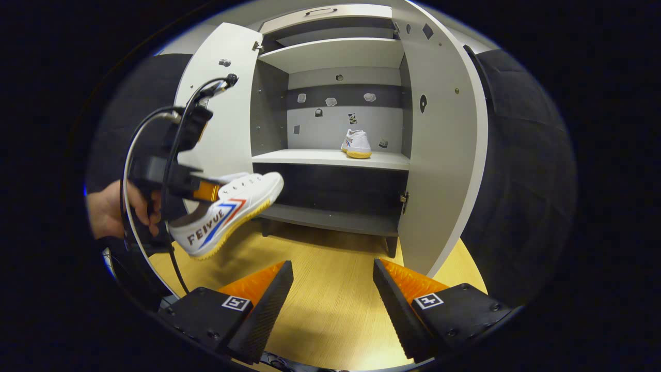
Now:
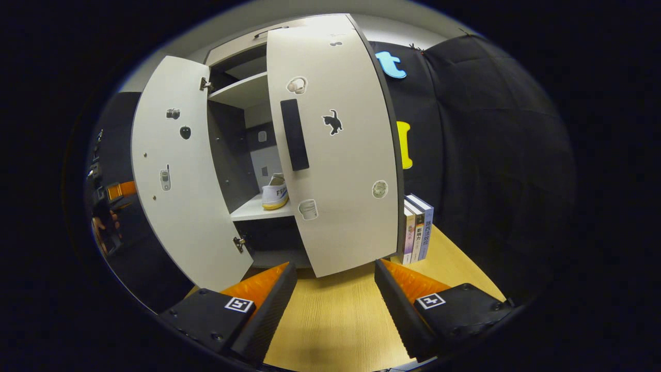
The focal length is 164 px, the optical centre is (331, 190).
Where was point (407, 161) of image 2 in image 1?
hidden
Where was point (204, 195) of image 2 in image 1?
[232, 132]
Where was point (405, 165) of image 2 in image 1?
hidden
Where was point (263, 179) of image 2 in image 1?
[293, 136]
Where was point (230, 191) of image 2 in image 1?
[258, 137]
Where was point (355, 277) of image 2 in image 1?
[353, 251]
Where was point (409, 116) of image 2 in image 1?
hidden
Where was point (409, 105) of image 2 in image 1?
hidden
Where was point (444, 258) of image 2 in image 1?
[451, 257]
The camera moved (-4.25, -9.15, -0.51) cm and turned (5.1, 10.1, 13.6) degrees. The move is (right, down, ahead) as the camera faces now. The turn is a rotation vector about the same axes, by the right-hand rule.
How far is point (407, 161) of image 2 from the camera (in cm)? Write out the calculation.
Match in image 1: hidden, so can't triangulate
Estimated depth ≈ 84.0 cm
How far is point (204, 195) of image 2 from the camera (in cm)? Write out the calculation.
Match in image 1: (232, 132)
Lens distortion: too large to triangulate
Estimated depth ≈ 33.2 cm
